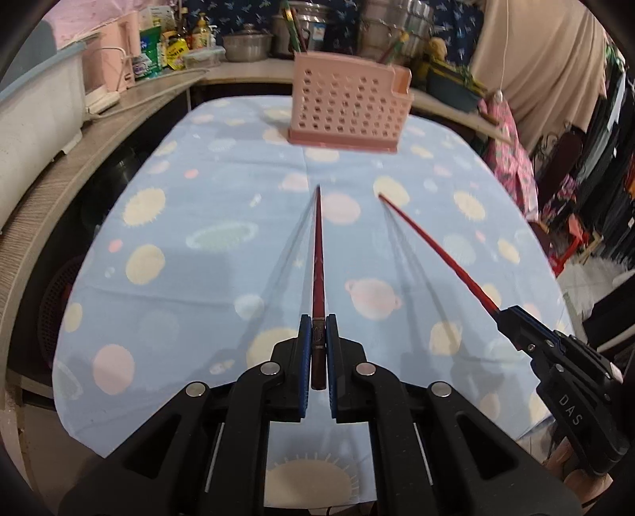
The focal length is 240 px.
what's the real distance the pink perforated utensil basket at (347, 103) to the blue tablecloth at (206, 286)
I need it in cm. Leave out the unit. 30.0
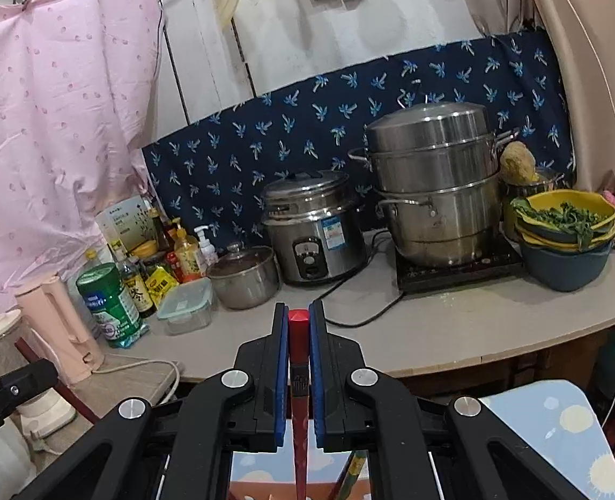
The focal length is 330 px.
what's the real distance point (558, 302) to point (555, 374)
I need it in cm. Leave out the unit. 21.7
